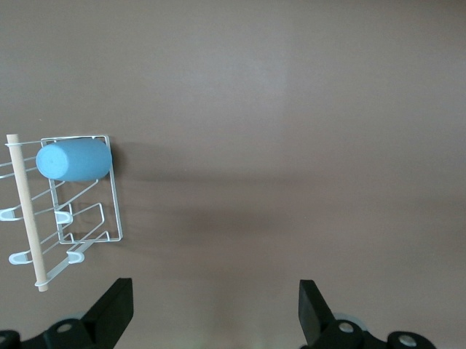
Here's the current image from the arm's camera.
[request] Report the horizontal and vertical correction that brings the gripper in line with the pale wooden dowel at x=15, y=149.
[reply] Left 299 mm and up 82 mm.
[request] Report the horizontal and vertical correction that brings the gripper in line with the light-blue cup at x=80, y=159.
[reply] Left 238 mm and up 66 mm.
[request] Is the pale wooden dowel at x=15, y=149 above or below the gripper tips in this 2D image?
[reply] Above.
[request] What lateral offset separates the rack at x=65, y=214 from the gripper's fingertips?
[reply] Left 258 mm.
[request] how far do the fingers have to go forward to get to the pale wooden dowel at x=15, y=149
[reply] About 236 mm.
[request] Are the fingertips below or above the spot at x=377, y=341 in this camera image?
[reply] Above.
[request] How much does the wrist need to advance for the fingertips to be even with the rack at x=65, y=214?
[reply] About 277 mm.
